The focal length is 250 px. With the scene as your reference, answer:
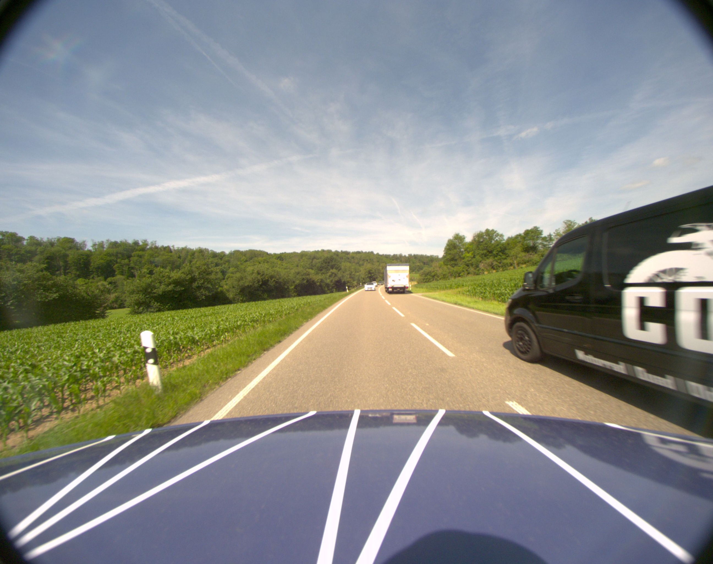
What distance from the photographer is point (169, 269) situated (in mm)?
48284

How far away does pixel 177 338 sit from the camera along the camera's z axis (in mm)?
10906

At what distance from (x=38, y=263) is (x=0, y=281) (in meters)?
5.47

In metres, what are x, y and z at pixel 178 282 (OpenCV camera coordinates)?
(-34.58, -0.37, 48.37)

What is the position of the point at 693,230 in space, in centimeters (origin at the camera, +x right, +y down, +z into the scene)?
(306, -50, 228)

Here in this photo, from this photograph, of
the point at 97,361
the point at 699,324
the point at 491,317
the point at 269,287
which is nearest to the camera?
the point at 699,324

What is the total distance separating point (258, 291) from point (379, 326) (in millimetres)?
62809

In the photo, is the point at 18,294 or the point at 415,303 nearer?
the point at 415,303

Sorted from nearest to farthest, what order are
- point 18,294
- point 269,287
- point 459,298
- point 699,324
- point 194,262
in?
1. point 699,324
2. point 459,298
3. point 18,294
4. point 194,262
5. point 269,287

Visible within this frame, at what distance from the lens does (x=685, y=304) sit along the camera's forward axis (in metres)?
2.24

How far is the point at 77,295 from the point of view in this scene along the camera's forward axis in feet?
115

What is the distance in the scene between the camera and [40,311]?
108ft

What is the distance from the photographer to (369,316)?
12.1 metres

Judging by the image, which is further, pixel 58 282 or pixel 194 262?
pixel 194 262

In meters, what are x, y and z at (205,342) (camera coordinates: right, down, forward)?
(-5.68, 2.15, 9.33)

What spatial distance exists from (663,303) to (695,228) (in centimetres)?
78

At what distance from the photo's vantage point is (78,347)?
11.2m

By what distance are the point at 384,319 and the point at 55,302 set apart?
4802cm

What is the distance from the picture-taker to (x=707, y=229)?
85.4 inches

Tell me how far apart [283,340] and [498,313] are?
9.26 m

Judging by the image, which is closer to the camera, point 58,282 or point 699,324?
point 699,324

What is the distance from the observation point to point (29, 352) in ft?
37.7

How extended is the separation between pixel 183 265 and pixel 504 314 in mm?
58152
